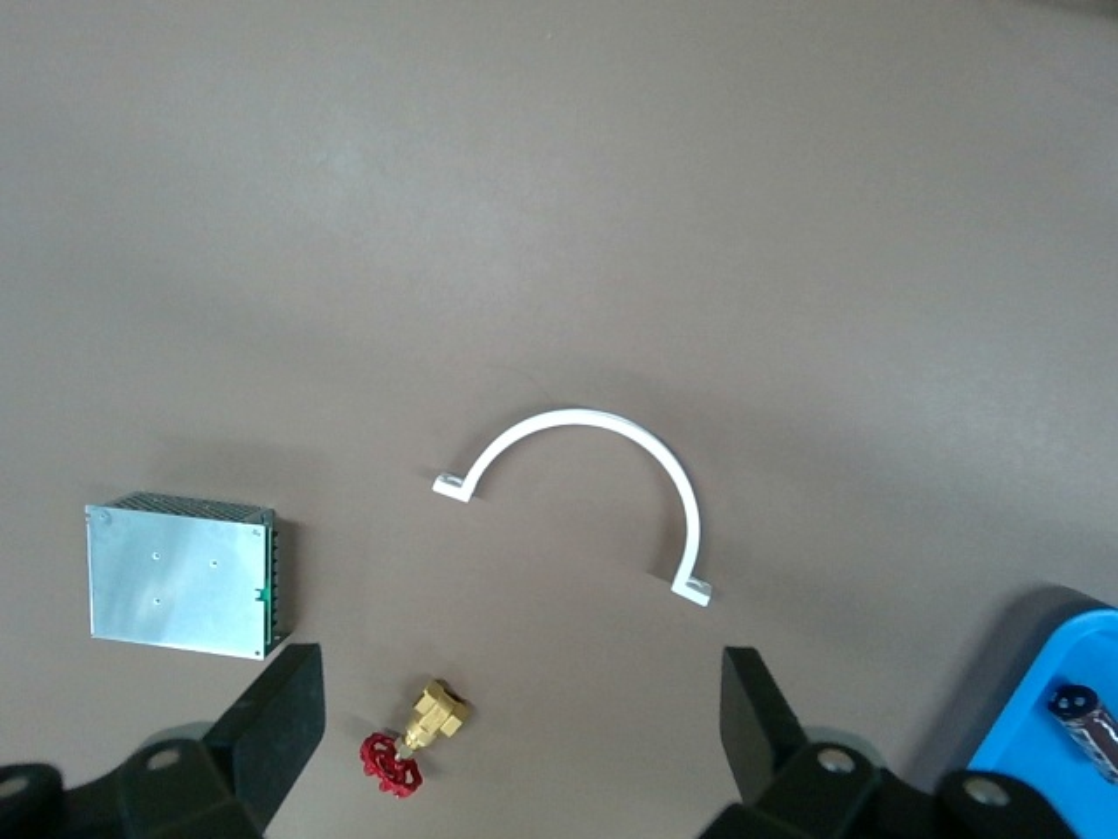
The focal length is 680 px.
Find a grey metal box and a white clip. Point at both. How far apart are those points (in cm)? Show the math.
Grey metal box: pixel (180, 567), depth ≈ 46.2 cm
White clip: pixel (456, 488), depth ≈ 44.9 cm
Gap across the image ≈ 20.0 cm
Depth gap = 46.2 - 44.9 = 1.3 cm
Distance = sqrt(gap across the image^2 + depth gap^2) = sqrt(20.0^2 + 1.3^2) = 20.0 cm
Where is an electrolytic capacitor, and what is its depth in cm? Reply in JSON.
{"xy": [1085, 717], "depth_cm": 43.1}
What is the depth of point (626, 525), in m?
0.47
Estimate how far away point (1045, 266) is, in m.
0.42
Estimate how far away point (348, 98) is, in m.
0.44
